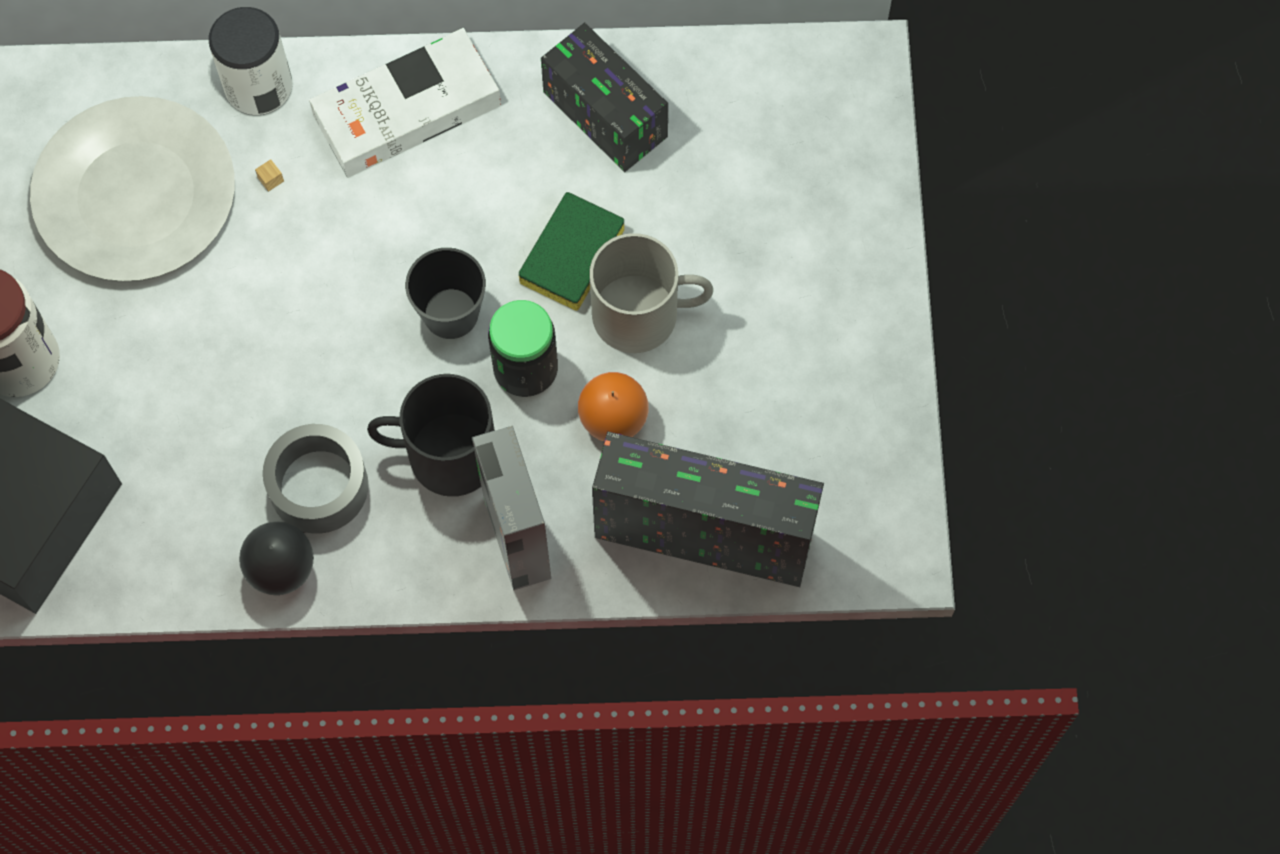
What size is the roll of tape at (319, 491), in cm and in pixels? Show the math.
Actual span ≈ 11.1 cm
Opposite edges: (298, 426), (332, 530)
Span in pixels = sqrt((332 - 298)^2 + (530 - 426)^2) = 109 px
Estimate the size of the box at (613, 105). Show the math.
Actual span ≈ 15.0 cm
Opposite edges: (554, 47), (655, 146)
Span in pixels = sqrt((655 - 554)^2 + (146 - 47)^2) = 141 px
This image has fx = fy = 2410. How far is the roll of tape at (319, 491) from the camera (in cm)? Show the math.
Distance = focal length * actual span / span in pixels = 2410 * 11.1 / 109 = 245.4 cm
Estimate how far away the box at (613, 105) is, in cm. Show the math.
Distance = focal length * actual span / span in pixels = 2410 * 15.0 / 141 = 256.4 cm
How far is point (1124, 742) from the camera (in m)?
3.27
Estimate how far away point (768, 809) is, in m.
2.14
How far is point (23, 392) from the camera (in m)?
2.48
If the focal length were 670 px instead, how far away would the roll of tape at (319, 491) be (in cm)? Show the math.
Distance = focal length * actual span / span in pixels = 670 * 11.1 / 109 = 68.2 cm
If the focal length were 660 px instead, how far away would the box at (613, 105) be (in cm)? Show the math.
Distance = focal length * actual span / span in pixels = 660 * 15.0 / 141 = 70.2 cm
